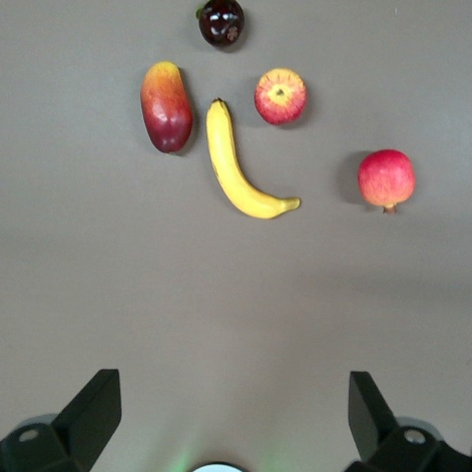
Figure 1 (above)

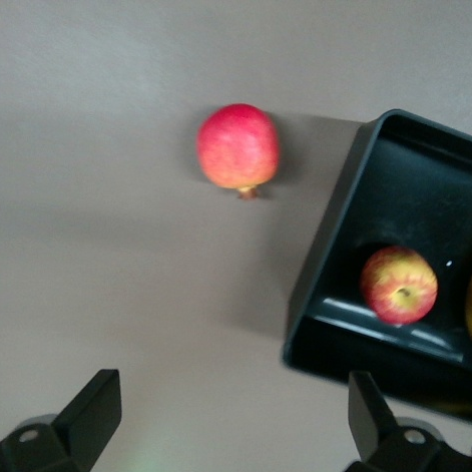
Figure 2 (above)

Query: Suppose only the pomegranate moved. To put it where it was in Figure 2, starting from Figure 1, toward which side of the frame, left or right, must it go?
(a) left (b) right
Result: (a) left
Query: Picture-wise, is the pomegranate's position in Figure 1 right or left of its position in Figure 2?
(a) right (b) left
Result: (a) right
